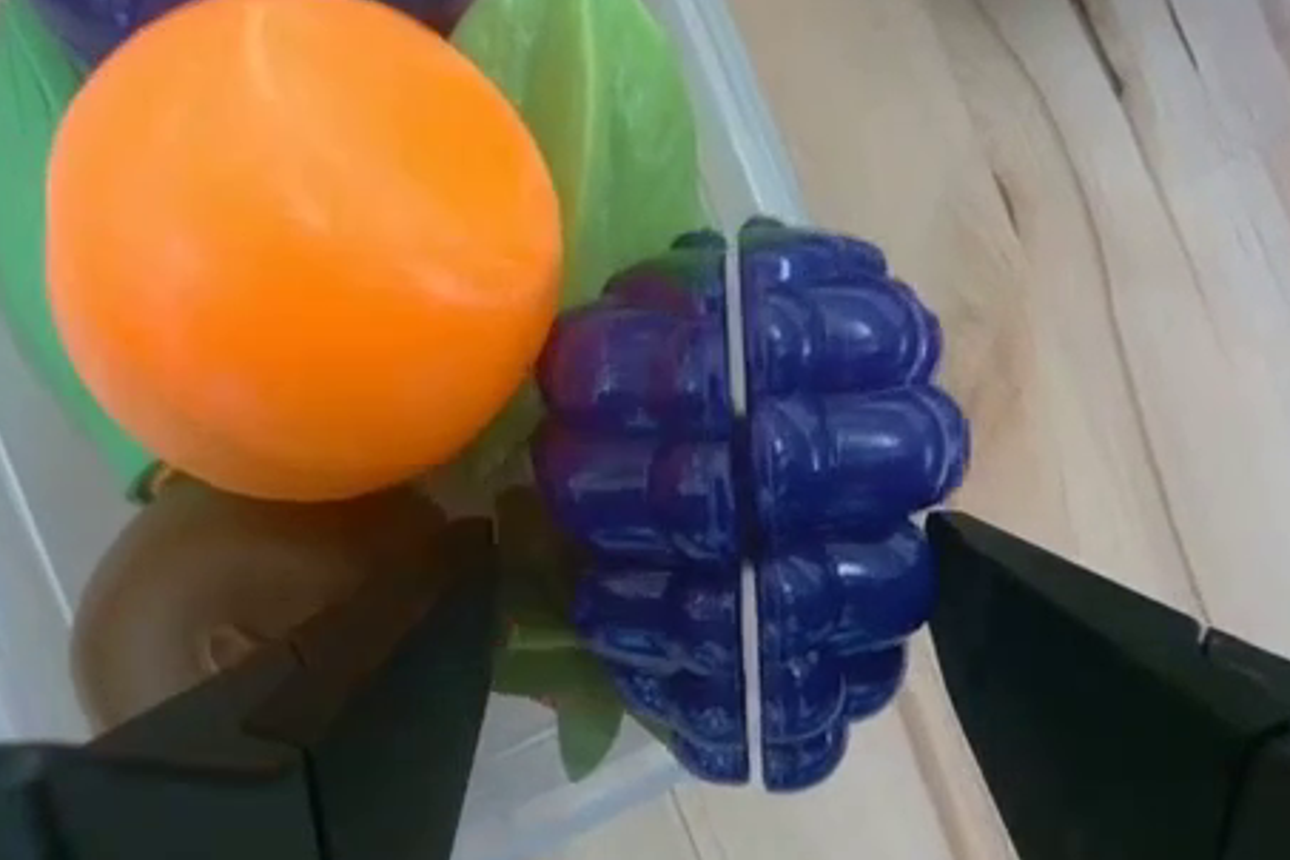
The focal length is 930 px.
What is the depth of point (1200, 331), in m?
0.202
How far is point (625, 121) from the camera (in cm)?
11.7
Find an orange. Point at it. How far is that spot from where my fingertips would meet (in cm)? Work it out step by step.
Where the fingertips would meet: at (713, 549), depth ≈ 10.9 cm
Orange: at (308, 252), depth ≈ 8.0 cm
Forward = object depth − fingertip depth = 8.0 − 10.9 = -2.9 cm
Right of the fingertips ≈ -3.8 cm
Down from the fingertips ≈ -3.1 cm
Straight-line distance = √(forward² + right² + down²) = √((-2.9)² + (-3.8)² + (-3.1)²) = 5.7 cm
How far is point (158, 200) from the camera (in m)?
0.081
